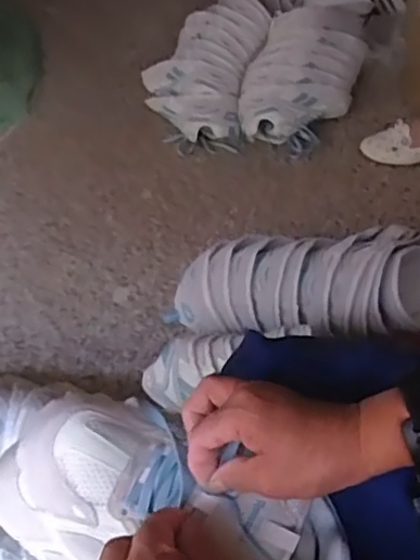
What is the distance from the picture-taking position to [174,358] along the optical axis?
859mm

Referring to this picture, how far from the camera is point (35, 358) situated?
1081 millimetres

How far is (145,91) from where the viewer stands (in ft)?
4.784

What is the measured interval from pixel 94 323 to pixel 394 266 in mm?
509

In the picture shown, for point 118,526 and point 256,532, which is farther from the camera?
point 118,526

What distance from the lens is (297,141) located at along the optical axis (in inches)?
49.35

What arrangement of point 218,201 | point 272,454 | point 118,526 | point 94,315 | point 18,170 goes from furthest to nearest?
point 18,170, point 218,201, point 94,315, point 118,526, point 272,454

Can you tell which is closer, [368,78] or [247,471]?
[247,471]

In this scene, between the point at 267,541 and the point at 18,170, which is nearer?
the point at 267,541

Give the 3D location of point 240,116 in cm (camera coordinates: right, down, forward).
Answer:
(6.9, -32.9, 127.0)

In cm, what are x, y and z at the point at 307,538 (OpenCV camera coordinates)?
(6.8, 17.8, 42.2)

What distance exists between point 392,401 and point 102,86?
1354 millimetres

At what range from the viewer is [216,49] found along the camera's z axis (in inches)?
52.00

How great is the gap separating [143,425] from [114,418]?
0.83 inches

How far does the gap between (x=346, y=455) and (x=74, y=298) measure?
2.803ft

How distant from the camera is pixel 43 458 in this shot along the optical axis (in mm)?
432

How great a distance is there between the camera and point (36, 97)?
1.518m

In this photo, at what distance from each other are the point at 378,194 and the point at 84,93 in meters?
0.771

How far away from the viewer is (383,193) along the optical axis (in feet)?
3.751

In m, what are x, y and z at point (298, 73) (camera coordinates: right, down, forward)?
(0.185, -0.417, 1.249)

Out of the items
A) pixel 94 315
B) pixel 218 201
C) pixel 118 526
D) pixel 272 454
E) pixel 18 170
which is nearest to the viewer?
pixel 272 454

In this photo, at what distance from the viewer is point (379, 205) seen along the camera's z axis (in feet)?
3.696

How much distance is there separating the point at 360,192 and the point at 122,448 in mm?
856
